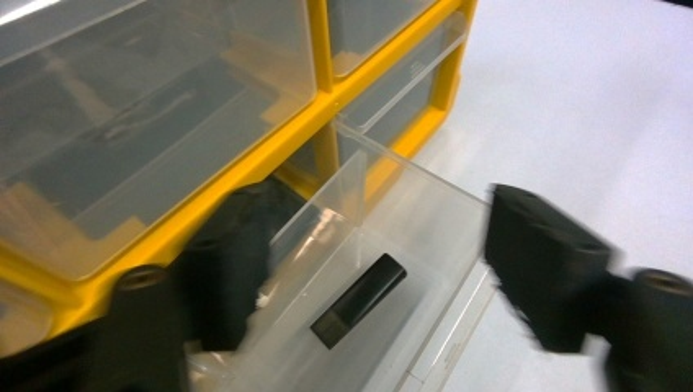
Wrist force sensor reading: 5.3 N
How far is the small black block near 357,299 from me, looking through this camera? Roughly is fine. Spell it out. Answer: nineteen centimetres
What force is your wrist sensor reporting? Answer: My wrist force sensor is reporting 5.3 N.
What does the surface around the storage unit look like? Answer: A plain, pale whitish surface.
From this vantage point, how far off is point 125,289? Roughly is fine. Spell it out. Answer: six centimetres
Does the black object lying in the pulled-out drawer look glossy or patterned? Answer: It looks plain and slightly glossy, with no bold pattern.
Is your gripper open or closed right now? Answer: It's open.
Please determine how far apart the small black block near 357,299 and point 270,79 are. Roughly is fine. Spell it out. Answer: twelve centimetres
